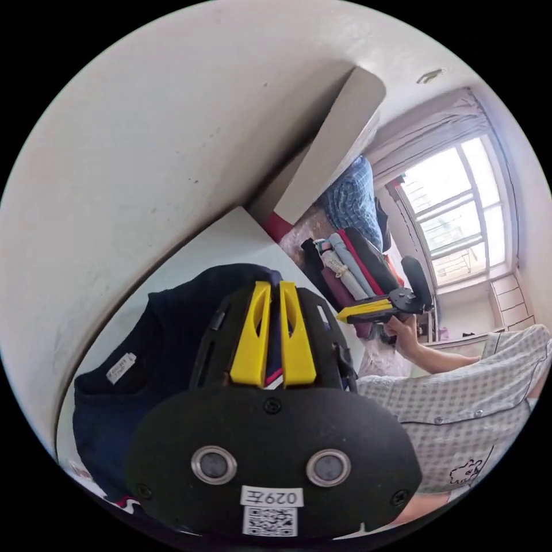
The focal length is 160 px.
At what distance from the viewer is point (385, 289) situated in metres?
0.481

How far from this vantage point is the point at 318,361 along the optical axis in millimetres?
67

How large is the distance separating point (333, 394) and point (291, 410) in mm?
16

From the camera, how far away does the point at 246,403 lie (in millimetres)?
46

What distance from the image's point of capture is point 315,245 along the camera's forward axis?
596mm

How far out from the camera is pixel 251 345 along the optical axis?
7.3 centimetres

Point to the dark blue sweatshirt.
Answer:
(155, 345)

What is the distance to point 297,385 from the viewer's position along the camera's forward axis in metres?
0.060

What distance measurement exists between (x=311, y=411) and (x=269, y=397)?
1.5 centimetres

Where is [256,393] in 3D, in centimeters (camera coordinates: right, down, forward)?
(-0.8, 4.0, 4.9)

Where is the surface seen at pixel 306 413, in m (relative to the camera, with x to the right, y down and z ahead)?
(0.010, 0.044, 0.043)

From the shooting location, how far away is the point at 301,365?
0.065 metres

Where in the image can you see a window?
(460, 207)

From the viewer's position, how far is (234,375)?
0.198ft
